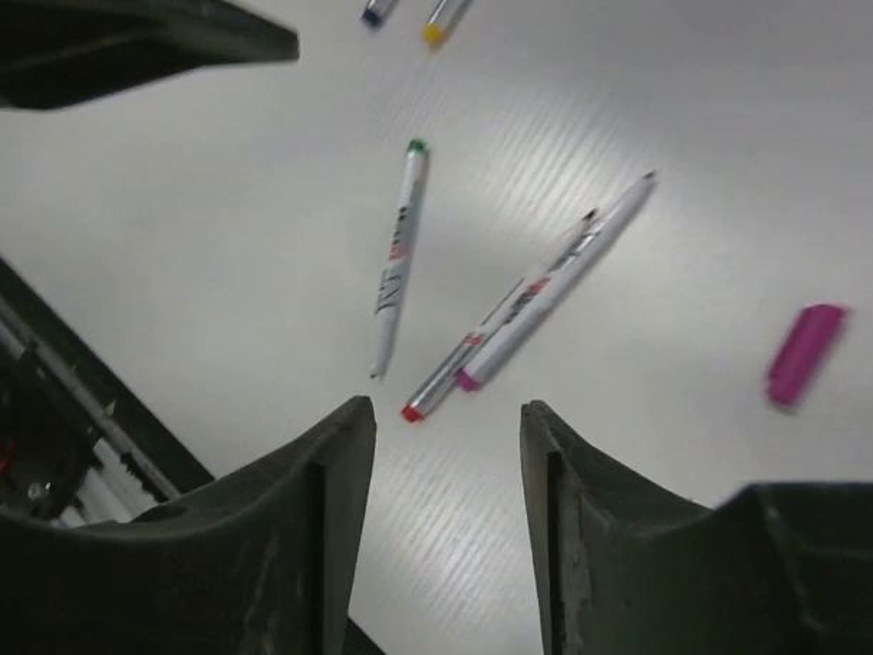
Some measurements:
Suppose a caption reads 'the magenta cap at [820, 322] appears on the right side of the yellow cap at [434, 35]'. Is the caption correct?
Yes

If the yellow cap at [434, 35] and the magenta cap at [820, 322] were swept leftward together in the camera's view, which of the yellow cap at [434, 35] or the magenta cap at [820, 322] would be at the back, liable to be bumped from behind?
The magenta cap

Reading the photo row by row from the top, which of the magenta cap at [820, 322] or the yellow cap at [434, 35] would you reach first?
The yellow cap

If a lamp at the camera lit two equally pale objects, which would get more light, the magenta cap at [820, 322] or the yellow cap at [434, 35]?
The magenta cap

